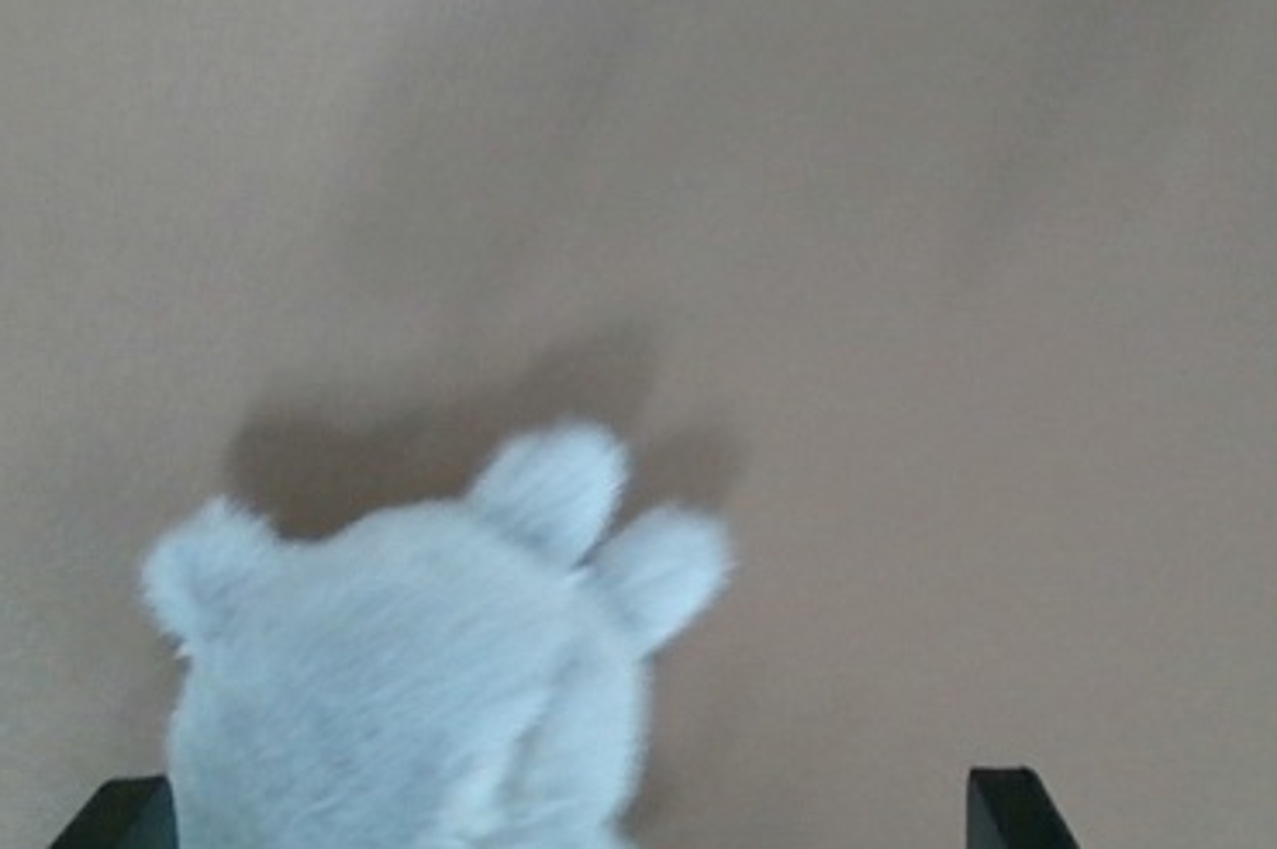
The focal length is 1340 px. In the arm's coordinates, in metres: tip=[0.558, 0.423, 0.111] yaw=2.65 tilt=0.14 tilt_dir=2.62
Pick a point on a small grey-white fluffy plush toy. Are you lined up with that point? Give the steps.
Small grey-white fluffy plush toy: pixel (429, 767)
Where the gripper would land: (543, 635)
Gap right in the image ≈ -0.018 m
Gap up in the image ≈ -0.017 m
Image right, in the arm's axes = (cos(yaw), sin(yaw)) = (cos(2.65), sin(2.65)) = (-0.882, 0.472)
Image up, in the arm's axes = (-sin(yaw), cos(yaw)) = (-0.472, -0.882)
Move = gap right · image right + gap up · image up = -0.018 · (-0.882, 0.472) + (-0.017) · (-0.472, -0.882) = (0.024, 0.006) m
Target = tip + move = (0.558, 0.423) + (0.024, 0.006) = (0.582, 0.429) m
Length of the move = √(0.024² + 0.006²) = 0.025 m
Lined up (within 0.02 m)? 0.025 ≥ 0.02, so no
